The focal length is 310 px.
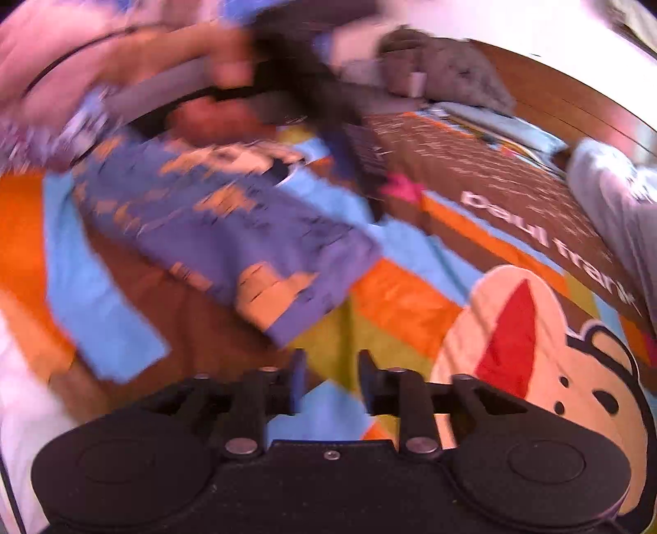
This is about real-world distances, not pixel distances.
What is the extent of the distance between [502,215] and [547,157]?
1.02 m

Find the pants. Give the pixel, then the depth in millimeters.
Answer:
(229,229), 246 millimeters

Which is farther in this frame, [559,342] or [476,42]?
[476,42]

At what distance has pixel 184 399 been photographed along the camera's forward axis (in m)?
0.08

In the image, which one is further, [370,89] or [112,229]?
[370,89]

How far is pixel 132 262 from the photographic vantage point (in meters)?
0.23

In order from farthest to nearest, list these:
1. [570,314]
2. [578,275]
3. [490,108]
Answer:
[490,108]
[578,275]
[570,314]

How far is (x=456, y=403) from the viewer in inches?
3.10

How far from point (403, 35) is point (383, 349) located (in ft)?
5.80

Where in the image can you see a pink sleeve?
(59,50)

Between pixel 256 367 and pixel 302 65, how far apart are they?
0.562 ft

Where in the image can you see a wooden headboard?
(575, 102)

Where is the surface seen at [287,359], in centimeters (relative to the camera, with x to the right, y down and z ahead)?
(-2.8, 4.7, 18.5)

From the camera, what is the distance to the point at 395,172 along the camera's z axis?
518 millimetres

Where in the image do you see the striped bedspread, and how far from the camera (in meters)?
(410, 304), 0.266 meters

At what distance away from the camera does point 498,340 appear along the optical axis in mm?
247

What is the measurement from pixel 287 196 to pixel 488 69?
5.409 feet

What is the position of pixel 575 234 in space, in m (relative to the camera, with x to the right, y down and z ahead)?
(0.526, -0.106, 0.506)

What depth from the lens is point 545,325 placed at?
273 mm

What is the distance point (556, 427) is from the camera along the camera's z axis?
5.3cm

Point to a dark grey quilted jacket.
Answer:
[448,70]

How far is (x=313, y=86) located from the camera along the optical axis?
0.14 meters
